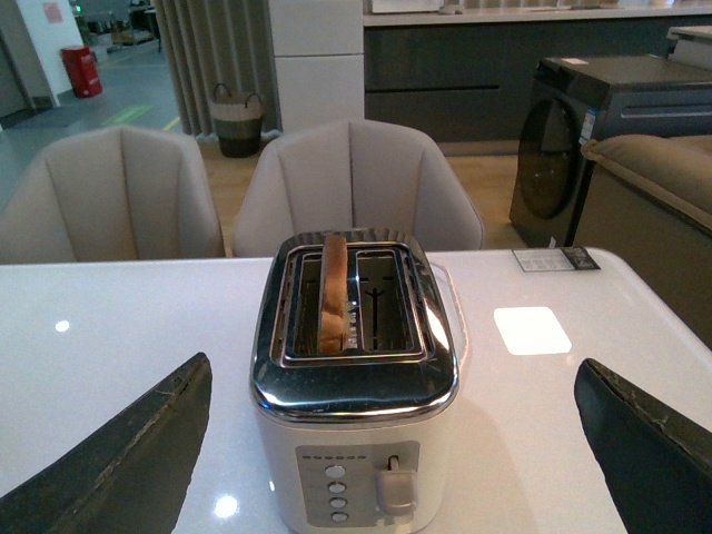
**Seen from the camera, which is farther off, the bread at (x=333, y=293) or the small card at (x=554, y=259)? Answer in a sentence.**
Of the pair the bread at (x=333, y=293) and the small card at (x=554, y=259), the one farther out is the small card.

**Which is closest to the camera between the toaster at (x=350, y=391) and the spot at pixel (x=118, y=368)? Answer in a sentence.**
Between the toaster at (x=350, y=391) and the spot at pixel (x=118, y=368), the one closer to the camera is the toaster at (x=350, y=391).

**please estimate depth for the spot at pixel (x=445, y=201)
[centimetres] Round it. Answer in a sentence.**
The spot at pixel (x=445, y=201) sits 89 centimetres from the camera.

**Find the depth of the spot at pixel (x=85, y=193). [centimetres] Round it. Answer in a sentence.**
In this image, the depth of the spot at pixel (x=85, y=193) is roughly 94 centimetres.

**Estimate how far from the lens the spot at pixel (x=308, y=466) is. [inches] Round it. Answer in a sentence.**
The distance between the lens and the spot at pixel (x=308, y=466) is 12 inches.

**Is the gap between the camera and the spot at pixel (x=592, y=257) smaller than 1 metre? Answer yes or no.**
yes

